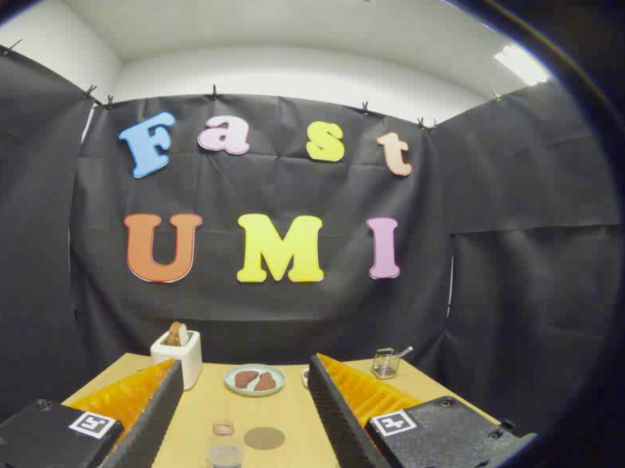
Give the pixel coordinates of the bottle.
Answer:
(224, 460)

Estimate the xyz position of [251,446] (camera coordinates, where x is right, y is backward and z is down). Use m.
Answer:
(-0.089, -0.354, 0.505)

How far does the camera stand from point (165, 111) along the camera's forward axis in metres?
0.96

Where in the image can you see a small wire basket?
(384, 362)

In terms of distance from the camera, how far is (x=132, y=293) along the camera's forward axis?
0.80 metres

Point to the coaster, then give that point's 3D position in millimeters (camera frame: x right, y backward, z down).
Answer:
(264, 438), at (-66, -390, 506)

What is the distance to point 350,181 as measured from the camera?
1.16 meters

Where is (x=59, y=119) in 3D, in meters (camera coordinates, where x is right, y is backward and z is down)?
(-0.993, -0.598, -0.641)

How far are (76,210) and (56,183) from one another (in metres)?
0.17

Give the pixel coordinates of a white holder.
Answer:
[178, 354]

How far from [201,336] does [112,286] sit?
17.13 inches

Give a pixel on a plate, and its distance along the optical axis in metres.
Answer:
(254,380), 0.678 metres

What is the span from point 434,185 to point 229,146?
1045mm

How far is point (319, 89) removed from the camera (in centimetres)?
124.6

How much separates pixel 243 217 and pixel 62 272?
31.64 inches

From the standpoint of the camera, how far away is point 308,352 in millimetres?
944

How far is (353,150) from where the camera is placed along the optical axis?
1.19 meters

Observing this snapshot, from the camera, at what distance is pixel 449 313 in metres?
1.16

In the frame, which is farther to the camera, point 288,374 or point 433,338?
point 433,338

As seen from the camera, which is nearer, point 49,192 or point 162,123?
point 49,192

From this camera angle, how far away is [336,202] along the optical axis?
111.7cm

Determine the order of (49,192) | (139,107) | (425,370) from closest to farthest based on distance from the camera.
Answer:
(49,192)
(139,107)
(425,370)
